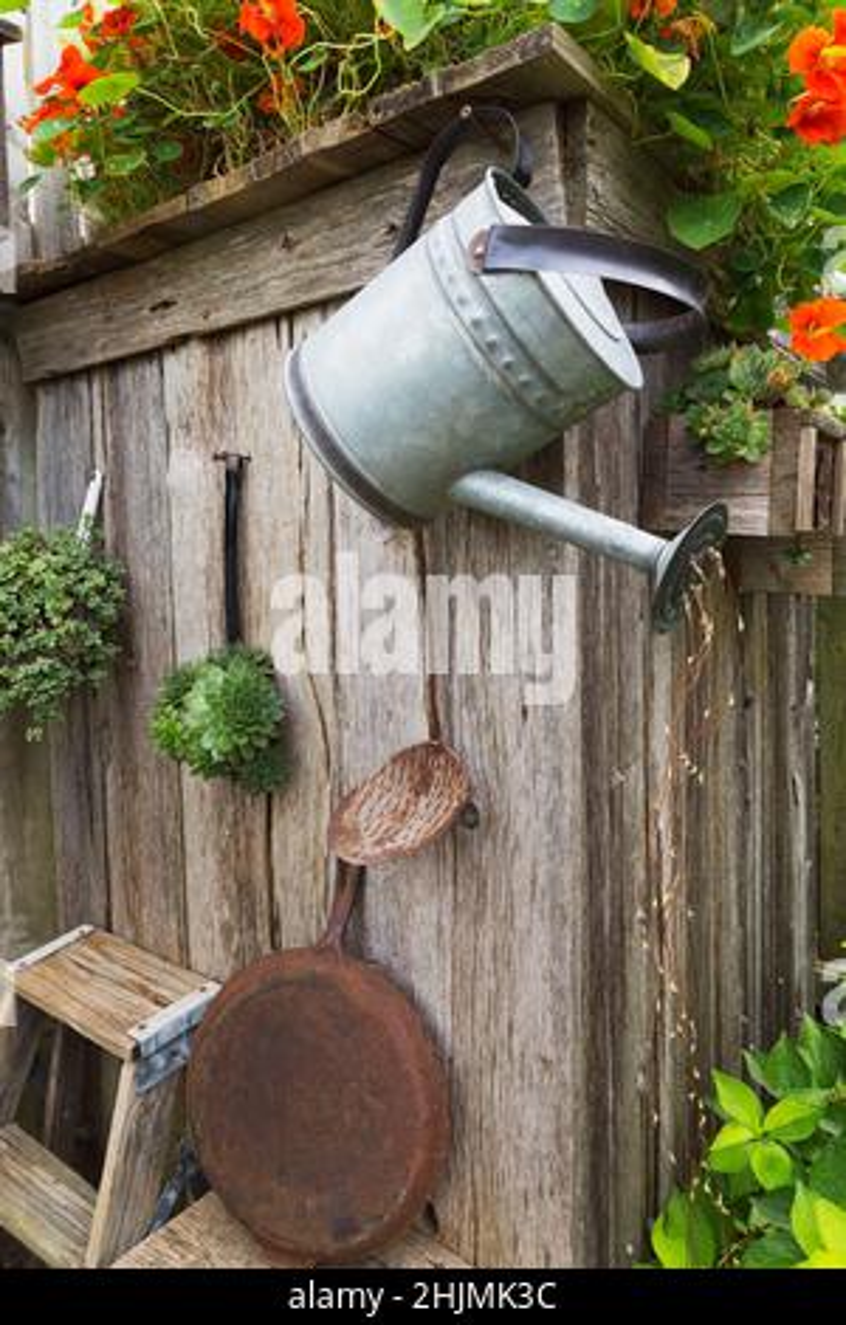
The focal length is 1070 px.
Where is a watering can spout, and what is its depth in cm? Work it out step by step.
Location: (602, 534)
Edges: (455, 483), (695, 568)
Apparent size = √((695 − 455)² + (568 − 483)²) = 255 px
True size ≈ 23.0 cm
Distance from the camera = focal length × true size ÷ apparent size = 1070 × 23.0 ÷ 255 = 96.5 cm
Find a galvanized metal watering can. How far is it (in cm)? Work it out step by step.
Location: (494, 367)
Edges: (376, 283), (720, 542)
Apparent size = √((720 − 376)² + (542 − 283)²) = 431 px
True size ≈ 39.7 cm
Distance from the camera = focal length × true size ÷ apparent size = 1070 × 39.7 ÷ 431 = 98.6 cm
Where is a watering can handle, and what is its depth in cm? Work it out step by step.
Location: (602, 266)
Edges: (480, 232), (703, 305)
Apparent size = √((703 − 480)² + (305 − 232)²) = 235 px
True size ≈ 20.3 cm
Distance from the camera = focal length × true size ÷ apparent size = 1070 × 20.3 ÷ 235 = 92.4 cm
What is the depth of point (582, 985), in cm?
110.7
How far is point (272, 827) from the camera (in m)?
1.380
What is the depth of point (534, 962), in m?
1.138
